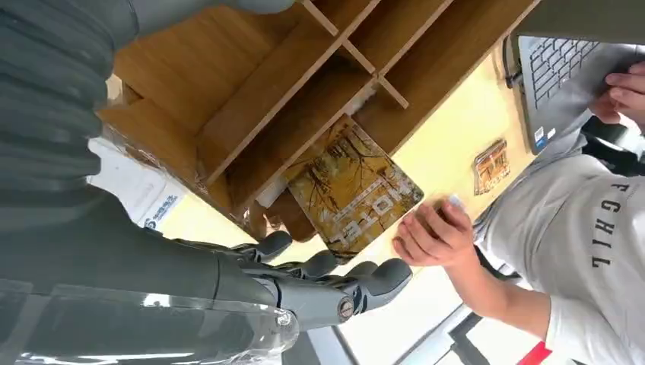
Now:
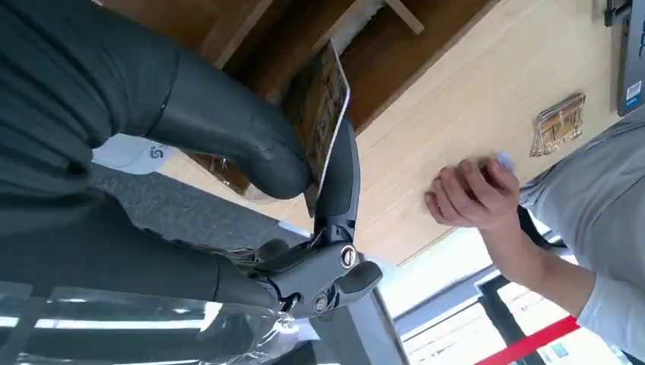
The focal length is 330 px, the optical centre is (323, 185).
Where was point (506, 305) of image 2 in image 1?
[477, 348]
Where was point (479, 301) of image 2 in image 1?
[452, 348]
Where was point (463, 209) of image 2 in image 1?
[429, 248]
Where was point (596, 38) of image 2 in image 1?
[504, 97]
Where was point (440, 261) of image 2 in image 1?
[407, 313]
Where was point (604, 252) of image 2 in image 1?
[551, 274]
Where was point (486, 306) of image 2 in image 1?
[459, 353]
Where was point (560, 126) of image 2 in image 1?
[492, 167]
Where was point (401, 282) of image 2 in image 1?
[374, 342]
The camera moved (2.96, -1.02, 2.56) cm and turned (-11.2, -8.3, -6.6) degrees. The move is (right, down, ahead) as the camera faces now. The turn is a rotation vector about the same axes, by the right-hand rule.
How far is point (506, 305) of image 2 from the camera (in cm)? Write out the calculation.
Match in image 1: (477, 348)
Lens distortion: small
Corrected for the turn = (477, 348) rotated by (11.2, 8.3, 6.6) degrees = (507, 302)
Disparity in y = 302 - 305 = -3 px, too small to triangulate
Estimated depth ≈ 311.1 cm
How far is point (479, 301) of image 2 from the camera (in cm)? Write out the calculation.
Match in image 1: (452, 348)
Lens distortion: small
Corrected for the turn = (452, 348) rotated by (11.2, 8.3, 6.6) degrees = (482, 297)
Disparity in y = 297 - 301 = -4 px, too small to triangulate
Estimated depth ≈ 322.9 cm
